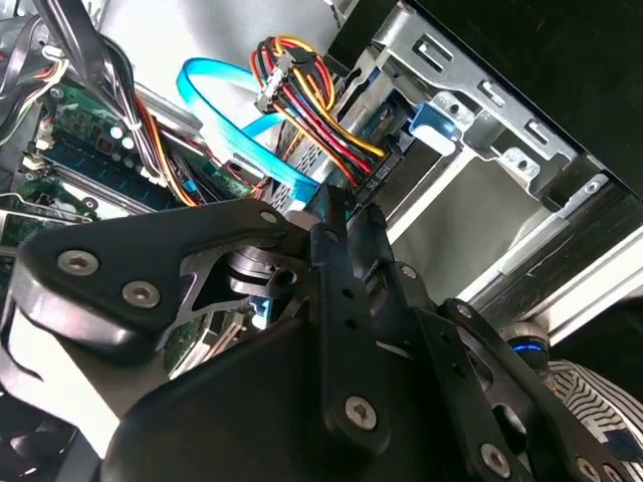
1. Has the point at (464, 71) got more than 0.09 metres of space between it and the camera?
yes
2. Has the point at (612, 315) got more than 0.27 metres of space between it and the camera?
yes
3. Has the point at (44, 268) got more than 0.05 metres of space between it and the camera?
yes
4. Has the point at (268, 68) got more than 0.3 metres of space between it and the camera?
no
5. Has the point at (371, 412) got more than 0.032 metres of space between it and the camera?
yes
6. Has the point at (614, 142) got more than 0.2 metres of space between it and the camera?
no
